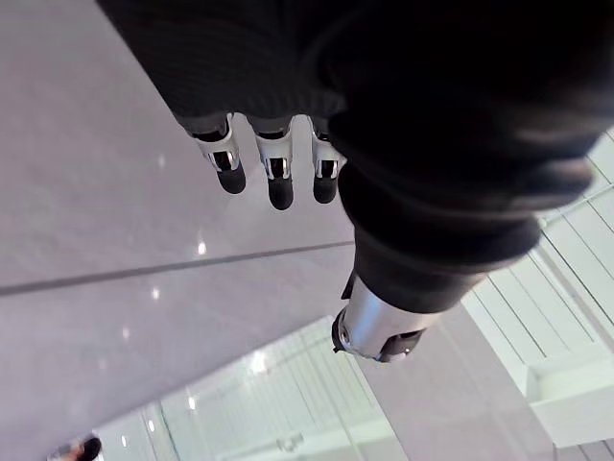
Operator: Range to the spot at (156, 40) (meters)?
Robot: Approx. 0.07 meters.
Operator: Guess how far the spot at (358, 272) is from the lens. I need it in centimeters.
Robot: Approx. 11 centimeters.
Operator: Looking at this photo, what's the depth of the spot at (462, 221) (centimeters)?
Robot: Approx. 6 centimeters.
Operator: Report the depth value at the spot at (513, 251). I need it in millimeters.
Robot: Approx. 70 millimeters.
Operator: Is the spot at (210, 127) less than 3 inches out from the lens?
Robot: No.
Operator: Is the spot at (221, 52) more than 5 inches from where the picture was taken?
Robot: No.
